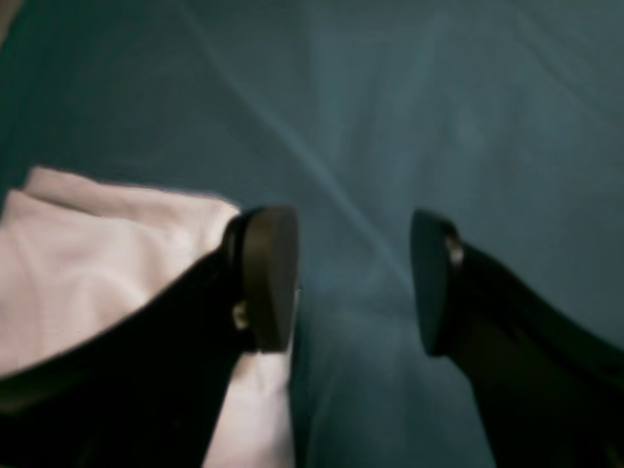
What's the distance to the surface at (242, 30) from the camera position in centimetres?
24.9 cm
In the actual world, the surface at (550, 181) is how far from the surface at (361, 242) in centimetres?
8.8 cm
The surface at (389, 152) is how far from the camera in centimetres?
17.9 cm
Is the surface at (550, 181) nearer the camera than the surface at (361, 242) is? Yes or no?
Yes
